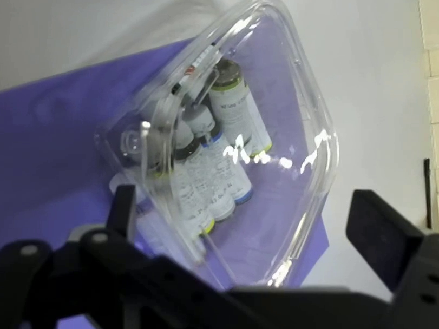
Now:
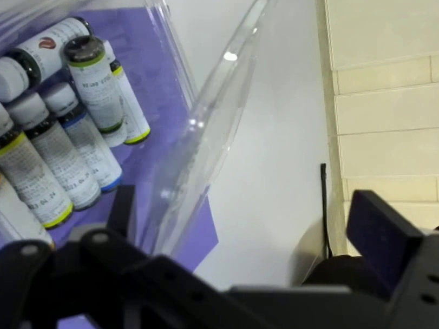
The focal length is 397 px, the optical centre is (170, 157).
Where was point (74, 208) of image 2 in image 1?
[216, 220]
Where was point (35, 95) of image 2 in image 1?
[184, 120]
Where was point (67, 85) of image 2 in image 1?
[206, 108]
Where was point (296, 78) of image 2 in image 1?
[398, 71]
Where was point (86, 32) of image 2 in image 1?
[226, 57]
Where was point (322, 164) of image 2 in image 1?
[426, 160]
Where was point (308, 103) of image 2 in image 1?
[410, 96]
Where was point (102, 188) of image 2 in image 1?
[235, 201]
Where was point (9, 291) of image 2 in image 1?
on the gripper
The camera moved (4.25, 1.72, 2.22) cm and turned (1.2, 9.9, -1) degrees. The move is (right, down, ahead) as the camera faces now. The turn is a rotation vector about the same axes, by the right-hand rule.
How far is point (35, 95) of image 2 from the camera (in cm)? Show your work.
Match in image 1: (184, 120)
Lens distortion: small
With the camera's turn undone = (184, 120) rotated by (-1.2, -9.9, 1) degrees = (116, 128)
Shift in x = 116 - 35 = 81 px
Pixels from centre = 116 - 170 = -54 px
Depth = (focal length × move right - pixels from centre × move ahead) / shift = (397 × 4.25 - (-54) × 2.22) / 81 = (1687.25 - (-119.88)) / 81 = 1807.13 / 81 = 22.3 cm
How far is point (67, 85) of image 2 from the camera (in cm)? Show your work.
Match in image 1: (206, 108)
Lens distortion: small
With the camera's turn undone = (206, 108) rotated by (-1.2, -9.9, 1) degrees = (138, 117)
Shift in x = 138 - 67 = 71 px
Pixels from centre = 138 - 170 = -32 px
Depth = (focal length × move right - pixels from centre × move ahead) / shift = (397 × 4.25 - (-32) × 2.22) / 71 = (1687.25 - (-71.04)) / 71 = 1758.29 / 71 = 24.8 cm
